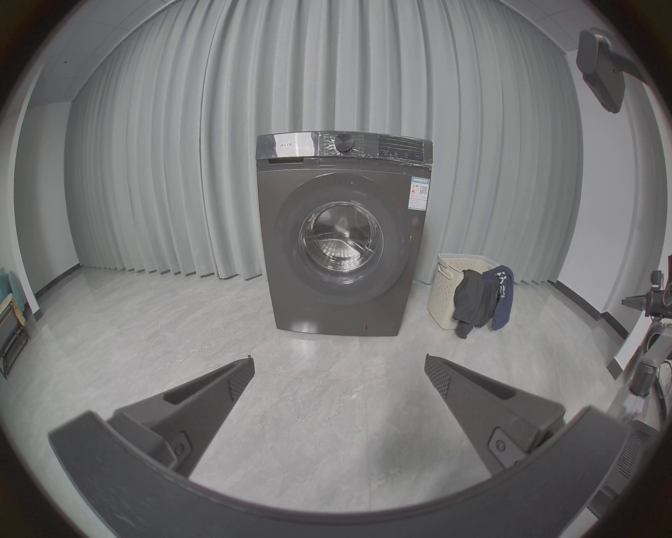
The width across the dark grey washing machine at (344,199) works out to 23 in.
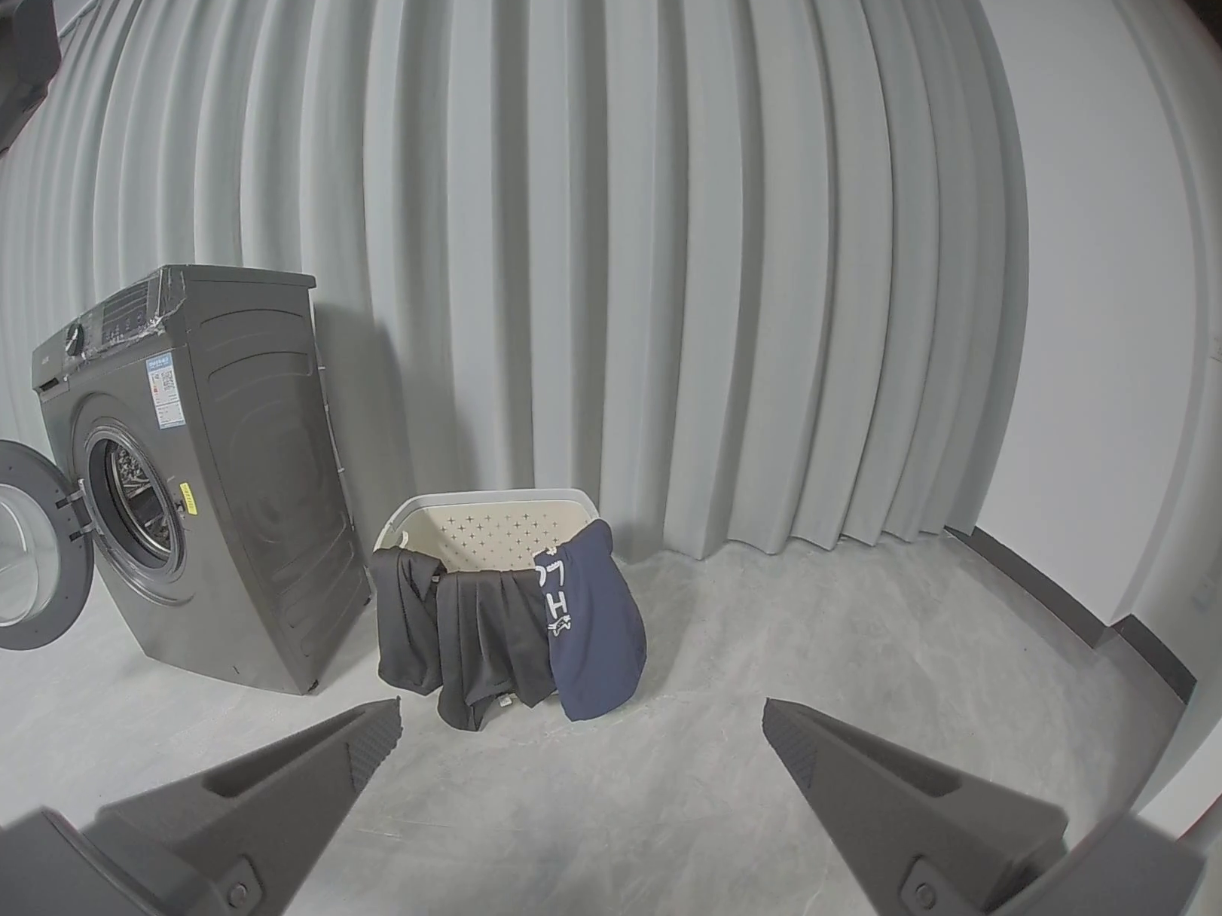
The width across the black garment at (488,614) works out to 7 in.
